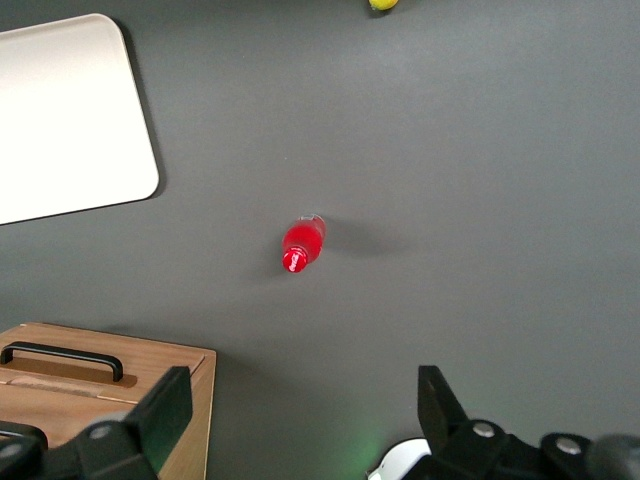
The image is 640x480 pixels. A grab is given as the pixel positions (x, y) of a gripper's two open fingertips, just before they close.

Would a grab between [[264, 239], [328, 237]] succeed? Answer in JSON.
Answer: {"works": false, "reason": "slips"}

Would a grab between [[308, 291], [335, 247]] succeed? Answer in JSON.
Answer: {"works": false, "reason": "misses"}

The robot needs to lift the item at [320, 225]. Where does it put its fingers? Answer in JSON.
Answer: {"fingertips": [[267, 253], [325, 245]]}

